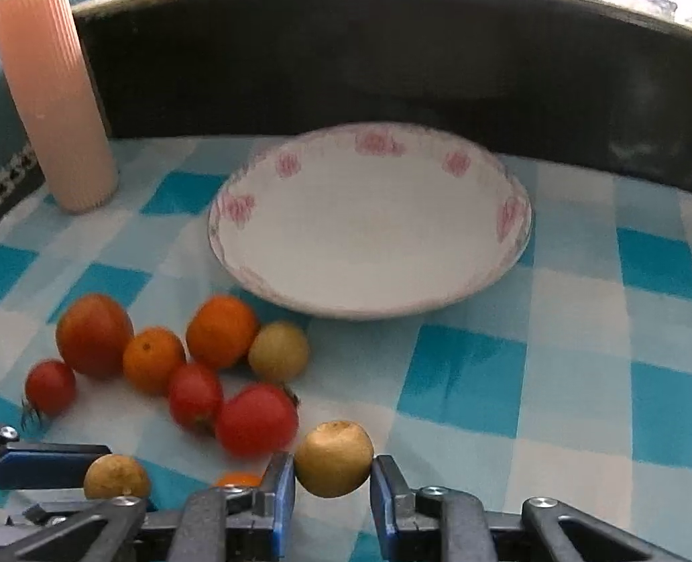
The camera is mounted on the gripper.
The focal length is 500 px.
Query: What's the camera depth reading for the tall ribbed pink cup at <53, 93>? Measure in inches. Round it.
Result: 11 inches.
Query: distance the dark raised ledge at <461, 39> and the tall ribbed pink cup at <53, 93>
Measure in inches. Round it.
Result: 11 inches.
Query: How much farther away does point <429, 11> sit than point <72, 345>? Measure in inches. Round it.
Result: 3 inches.
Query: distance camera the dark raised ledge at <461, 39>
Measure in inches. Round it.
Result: 12 inches.
